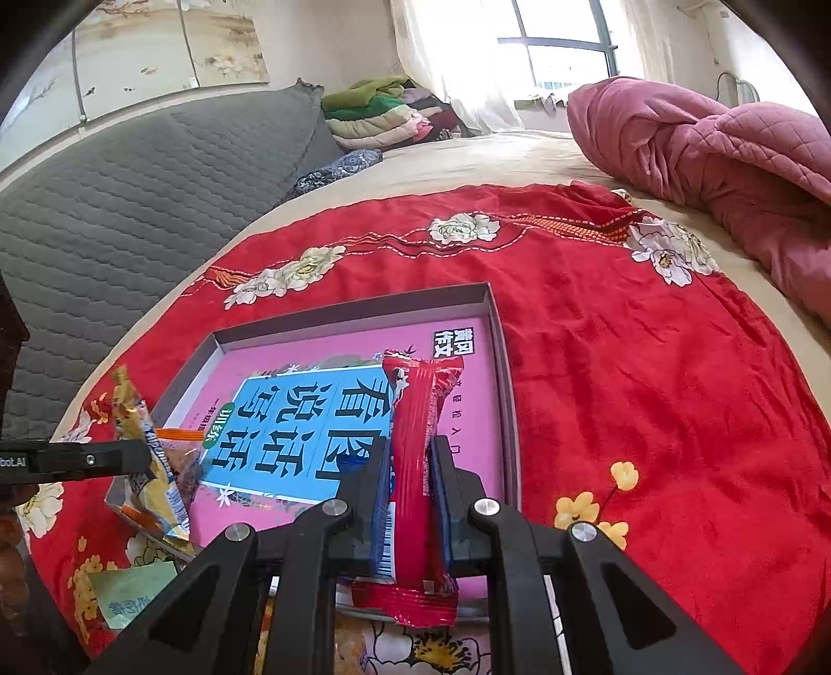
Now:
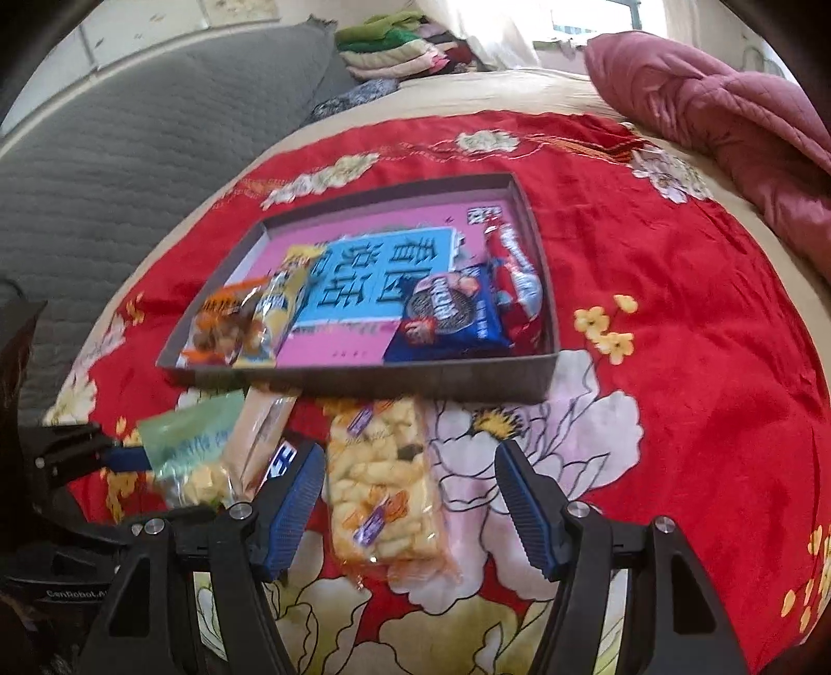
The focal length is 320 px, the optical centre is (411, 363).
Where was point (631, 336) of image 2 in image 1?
[626, 527]
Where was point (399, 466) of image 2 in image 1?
out of view
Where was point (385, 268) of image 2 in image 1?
[329, 425]
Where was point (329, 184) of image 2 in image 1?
[291, 284]
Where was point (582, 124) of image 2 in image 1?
[571, 197]
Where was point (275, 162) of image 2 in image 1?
[247, 246]
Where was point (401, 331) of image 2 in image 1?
hidden
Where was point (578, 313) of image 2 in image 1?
[560, 504]
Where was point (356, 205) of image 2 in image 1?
[308, 325]
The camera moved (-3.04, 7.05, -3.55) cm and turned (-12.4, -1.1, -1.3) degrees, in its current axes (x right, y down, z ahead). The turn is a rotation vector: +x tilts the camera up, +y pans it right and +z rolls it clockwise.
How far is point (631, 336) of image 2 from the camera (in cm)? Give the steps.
In image 1: (626, 527)
Lens distortion: too large to triangulate
Depth ≈ 16.0 cm
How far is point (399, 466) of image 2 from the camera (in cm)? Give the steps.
In image 1: out of view, so can't triangulate
Depth ≈ 13.0 cm
